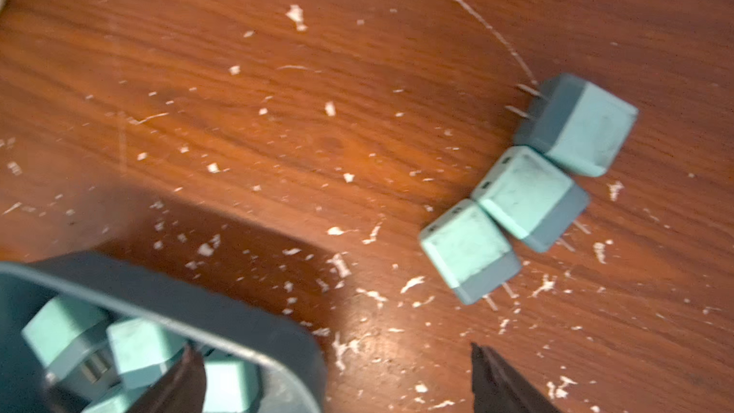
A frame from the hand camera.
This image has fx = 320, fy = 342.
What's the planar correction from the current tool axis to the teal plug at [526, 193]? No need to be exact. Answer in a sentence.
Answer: Correction is 113 mm to the right and 3 mm up.
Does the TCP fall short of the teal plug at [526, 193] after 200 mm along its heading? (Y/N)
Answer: N.
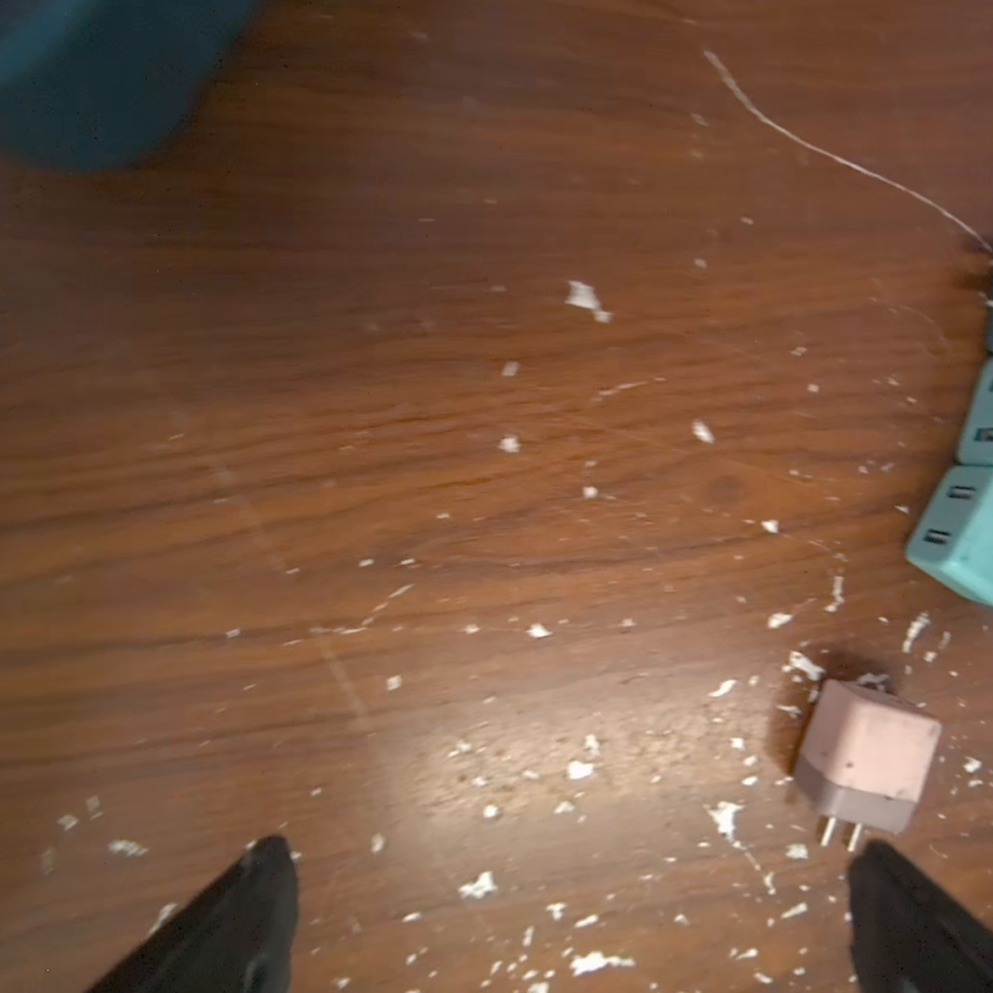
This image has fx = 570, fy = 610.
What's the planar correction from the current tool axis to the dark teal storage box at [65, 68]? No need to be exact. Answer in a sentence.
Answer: Correction is 103 mm to the left and 111 mm up.
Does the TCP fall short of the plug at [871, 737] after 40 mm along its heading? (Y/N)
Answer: Y.
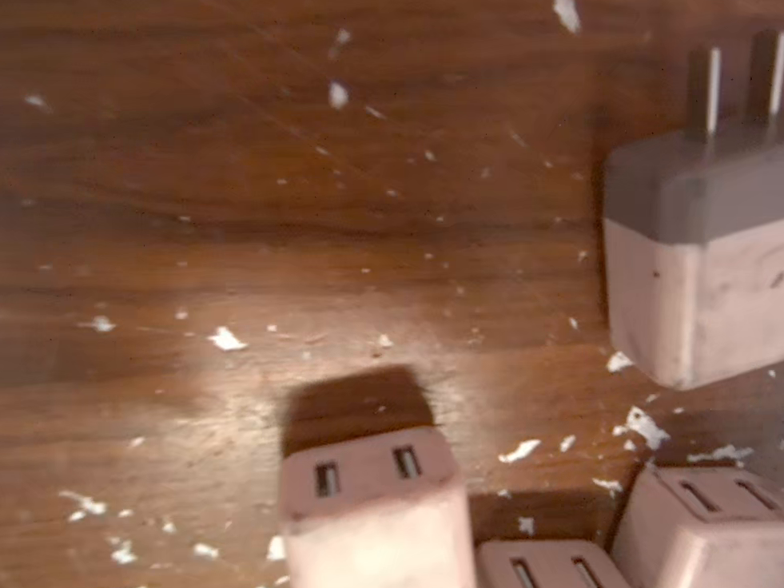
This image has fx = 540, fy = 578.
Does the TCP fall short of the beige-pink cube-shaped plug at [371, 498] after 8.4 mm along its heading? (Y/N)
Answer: Y.
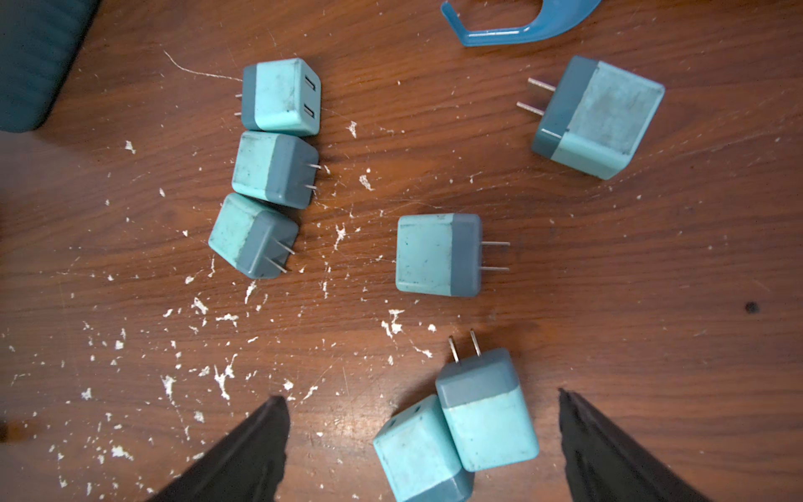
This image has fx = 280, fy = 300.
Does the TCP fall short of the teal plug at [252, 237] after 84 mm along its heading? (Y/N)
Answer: Y.
